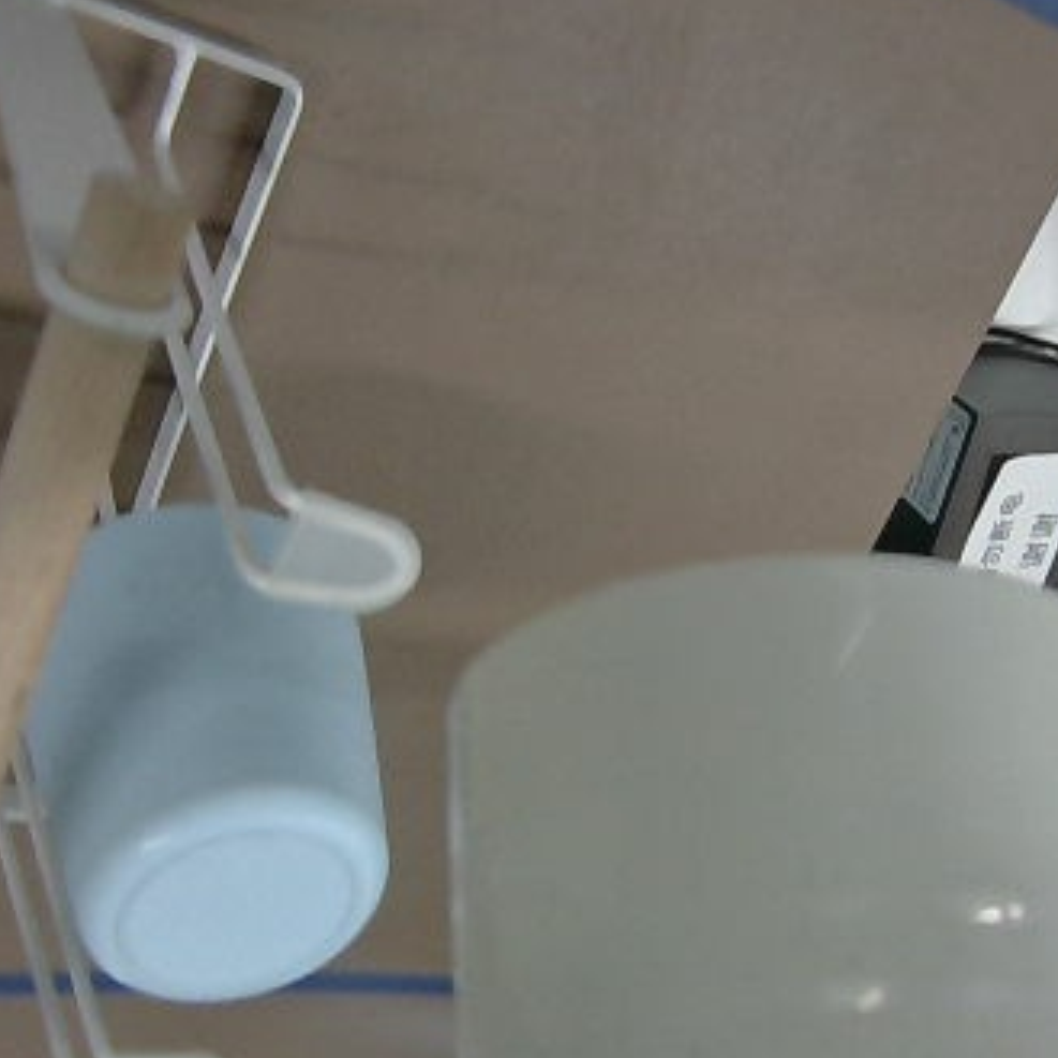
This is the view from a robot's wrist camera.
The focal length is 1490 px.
Can I get the width of the cup seen at x=204, y=750?
6.2 cm
What's your best estimate of how long the cup seen at x=204, y=750 is?
9.9 cm
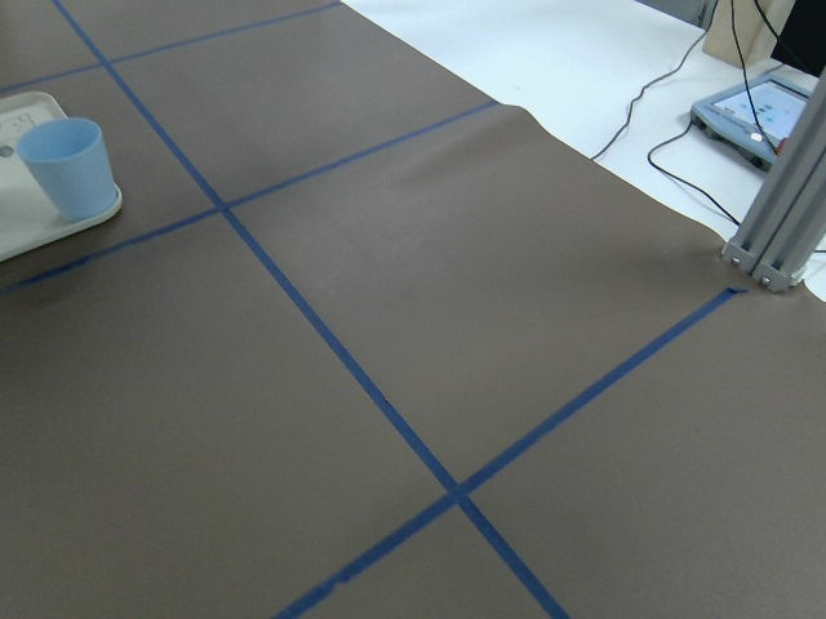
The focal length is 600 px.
What's your best estimate of how long the blue cup seen at x=61, y=151 is?
10.1 cm
